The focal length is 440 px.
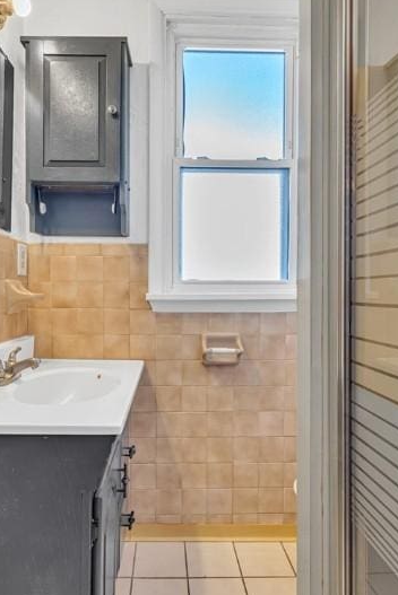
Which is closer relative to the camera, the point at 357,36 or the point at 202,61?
the point at 357,36

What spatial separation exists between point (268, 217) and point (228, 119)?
499 mm

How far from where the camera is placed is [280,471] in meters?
2.05

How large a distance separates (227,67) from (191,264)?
943mm

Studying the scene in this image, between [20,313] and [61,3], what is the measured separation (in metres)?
1.37

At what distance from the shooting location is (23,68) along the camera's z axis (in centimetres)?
184

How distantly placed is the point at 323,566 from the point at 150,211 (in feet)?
4.79

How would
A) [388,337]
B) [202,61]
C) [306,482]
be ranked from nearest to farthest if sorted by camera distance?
[388,337] < [306,482] < [202,61]

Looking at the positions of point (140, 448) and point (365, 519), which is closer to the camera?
point (365, 519)

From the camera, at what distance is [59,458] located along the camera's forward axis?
3.33 feet

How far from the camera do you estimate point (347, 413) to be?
108 centimetres

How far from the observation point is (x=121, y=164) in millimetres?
1821

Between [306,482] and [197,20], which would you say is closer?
[306,482]

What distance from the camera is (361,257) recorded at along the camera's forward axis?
1037mm

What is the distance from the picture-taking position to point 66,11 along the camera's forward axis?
6.26 ft

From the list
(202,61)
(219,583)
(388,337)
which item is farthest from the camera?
(202,61)

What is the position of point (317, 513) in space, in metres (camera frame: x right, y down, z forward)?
(0.30, 0.54, 1.14)

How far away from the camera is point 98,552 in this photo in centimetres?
105

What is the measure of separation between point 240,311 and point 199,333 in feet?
0.70

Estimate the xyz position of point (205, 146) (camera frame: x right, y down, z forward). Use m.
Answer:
(0.03, -0.71, 2.07)

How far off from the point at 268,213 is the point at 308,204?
3.18 feet

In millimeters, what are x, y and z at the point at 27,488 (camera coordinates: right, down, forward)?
(-403, 448, 1017)

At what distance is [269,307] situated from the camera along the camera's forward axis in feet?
6.65
